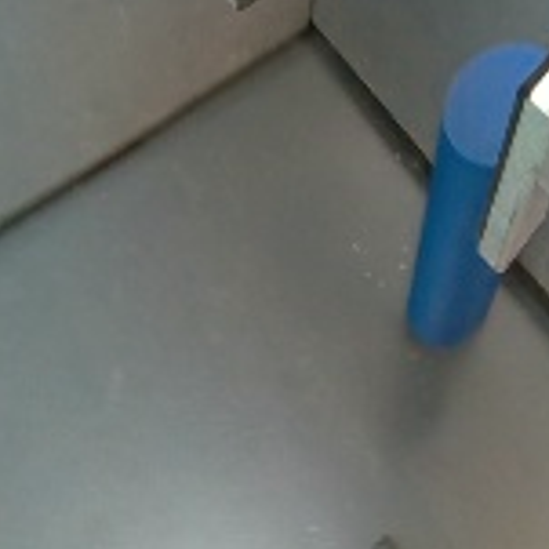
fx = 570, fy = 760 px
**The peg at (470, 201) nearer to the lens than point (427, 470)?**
Yes.

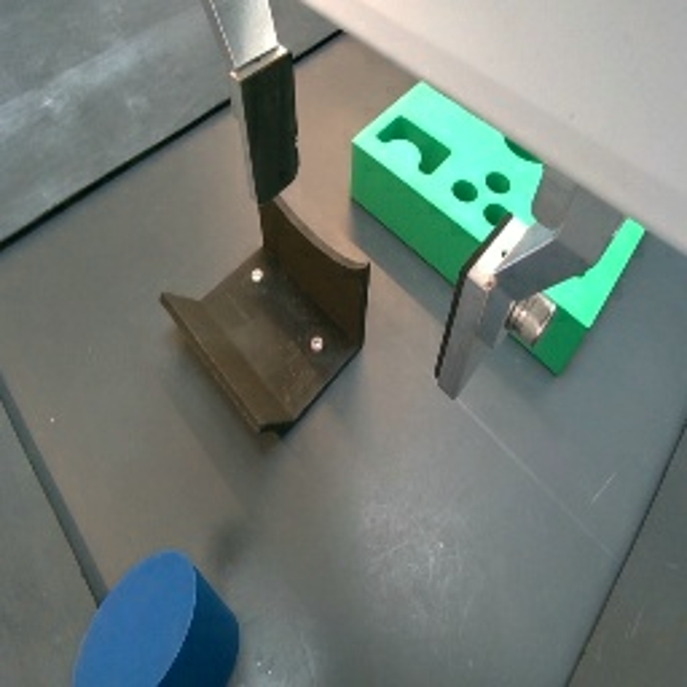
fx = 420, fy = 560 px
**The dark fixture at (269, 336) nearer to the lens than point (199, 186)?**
Yes.

